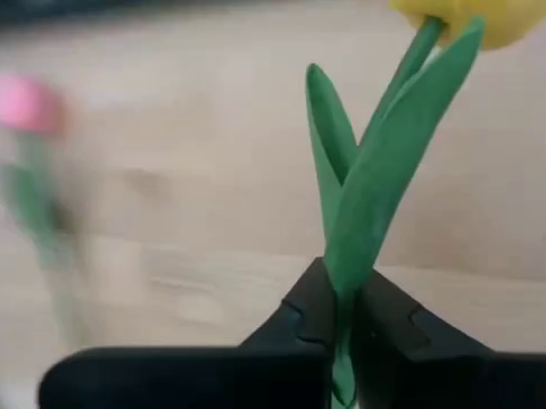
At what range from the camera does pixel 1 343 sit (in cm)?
33.1

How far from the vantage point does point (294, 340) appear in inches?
2.34

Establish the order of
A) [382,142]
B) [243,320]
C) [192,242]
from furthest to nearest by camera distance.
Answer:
[192,242] > [243,320] > [382,142]

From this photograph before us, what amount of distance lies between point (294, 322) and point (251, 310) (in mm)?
169

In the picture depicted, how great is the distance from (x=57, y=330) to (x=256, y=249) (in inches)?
7.39

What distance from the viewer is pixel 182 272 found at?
25.3 cm

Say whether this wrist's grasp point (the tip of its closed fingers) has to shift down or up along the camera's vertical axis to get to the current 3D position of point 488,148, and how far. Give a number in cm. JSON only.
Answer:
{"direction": "up", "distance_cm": 4.7}

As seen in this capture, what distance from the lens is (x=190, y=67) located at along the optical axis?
26.3cm

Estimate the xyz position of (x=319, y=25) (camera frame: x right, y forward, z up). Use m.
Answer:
(0.028, 0.222, 0.109)

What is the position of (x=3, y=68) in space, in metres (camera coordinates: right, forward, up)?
(-0.245, 0.361, 0.124)

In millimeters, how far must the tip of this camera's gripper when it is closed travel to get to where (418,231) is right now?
97

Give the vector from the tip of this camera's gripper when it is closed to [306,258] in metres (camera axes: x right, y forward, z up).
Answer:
(-0.001, 0.107, -0.012)

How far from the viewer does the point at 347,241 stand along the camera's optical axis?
0.086m

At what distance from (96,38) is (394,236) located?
28.0cm

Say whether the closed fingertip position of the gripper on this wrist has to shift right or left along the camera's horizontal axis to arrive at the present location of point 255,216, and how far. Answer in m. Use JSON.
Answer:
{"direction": "left", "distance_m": 0.031}

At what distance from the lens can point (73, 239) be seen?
0.992 ft

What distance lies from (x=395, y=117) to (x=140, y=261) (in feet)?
0.771

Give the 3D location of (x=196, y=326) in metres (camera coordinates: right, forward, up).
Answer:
(-0.049, 0.245, -0.080)

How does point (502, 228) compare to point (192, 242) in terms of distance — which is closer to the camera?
point (502, 228)

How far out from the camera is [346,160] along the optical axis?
9.3cm

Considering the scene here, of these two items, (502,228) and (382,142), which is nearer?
(382,142)

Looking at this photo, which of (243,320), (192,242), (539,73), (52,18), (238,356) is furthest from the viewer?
(52,18)

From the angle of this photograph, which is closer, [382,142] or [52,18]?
[382,142]

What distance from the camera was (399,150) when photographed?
79 millimetres

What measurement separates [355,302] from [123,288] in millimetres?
235

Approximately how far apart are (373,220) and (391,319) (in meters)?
0.025

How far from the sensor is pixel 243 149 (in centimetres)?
23.9
